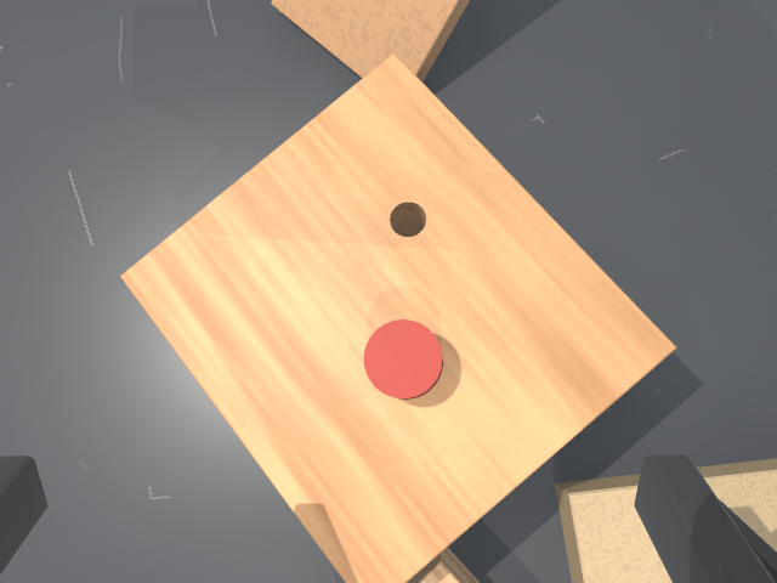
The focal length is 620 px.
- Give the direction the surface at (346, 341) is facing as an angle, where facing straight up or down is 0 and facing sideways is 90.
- 0°
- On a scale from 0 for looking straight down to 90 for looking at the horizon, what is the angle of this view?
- 12°
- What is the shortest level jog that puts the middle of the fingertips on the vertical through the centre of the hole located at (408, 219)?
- 8 cm
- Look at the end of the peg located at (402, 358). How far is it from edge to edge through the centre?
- 2 cm
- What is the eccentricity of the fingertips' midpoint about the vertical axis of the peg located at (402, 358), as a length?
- 3 cm
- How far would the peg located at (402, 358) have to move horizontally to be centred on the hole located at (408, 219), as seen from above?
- 5 cm
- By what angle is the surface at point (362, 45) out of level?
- 37°
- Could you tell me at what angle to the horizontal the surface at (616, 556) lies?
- 0°
